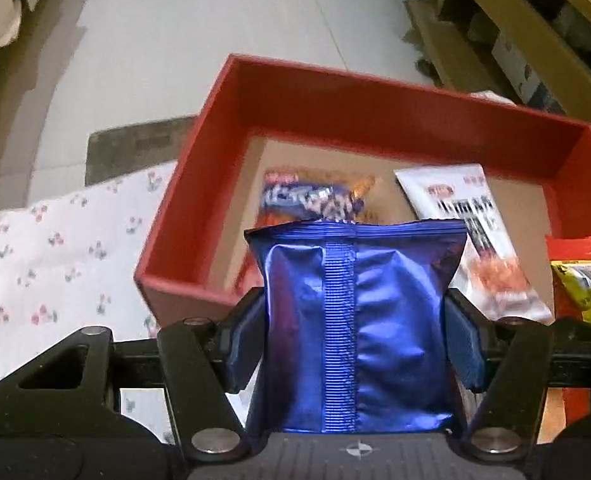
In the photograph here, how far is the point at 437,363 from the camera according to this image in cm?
13.2

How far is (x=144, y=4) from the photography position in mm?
1016

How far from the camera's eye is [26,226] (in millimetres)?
310

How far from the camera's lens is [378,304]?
0.14 m

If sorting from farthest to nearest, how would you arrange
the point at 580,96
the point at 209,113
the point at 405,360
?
the point at 580,96, the point at 209,113, the point at 405,360

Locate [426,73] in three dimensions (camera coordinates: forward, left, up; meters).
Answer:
(0.891, -0.261, 0.337)

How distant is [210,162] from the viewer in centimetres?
30.9

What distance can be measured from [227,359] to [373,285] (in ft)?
0.19

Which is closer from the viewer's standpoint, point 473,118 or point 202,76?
point 473,118

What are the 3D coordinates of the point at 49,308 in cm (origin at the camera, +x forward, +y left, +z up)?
(28.3, 16.4, -4.8)

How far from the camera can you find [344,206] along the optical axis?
30.6 centimetres

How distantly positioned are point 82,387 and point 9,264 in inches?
10.74

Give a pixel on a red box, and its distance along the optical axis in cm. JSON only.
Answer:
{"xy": [392, 110], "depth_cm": 33.8}

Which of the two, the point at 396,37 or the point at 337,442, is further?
the point at 396,37

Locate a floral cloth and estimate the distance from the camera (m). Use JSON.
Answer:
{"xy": [11, 271], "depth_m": 0.290}

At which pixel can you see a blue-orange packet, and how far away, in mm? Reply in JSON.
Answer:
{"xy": [316, 198], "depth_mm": 303}

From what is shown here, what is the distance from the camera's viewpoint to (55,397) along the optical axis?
0.231 ft

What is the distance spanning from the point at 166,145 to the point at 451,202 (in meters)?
0.24

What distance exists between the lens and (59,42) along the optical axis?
921mm

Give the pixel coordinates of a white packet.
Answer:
[461,208]

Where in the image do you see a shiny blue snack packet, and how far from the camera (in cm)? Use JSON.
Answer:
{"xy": [357, 322], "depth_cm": 13.9}

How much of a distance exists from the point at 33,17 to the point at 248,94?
99.7cm
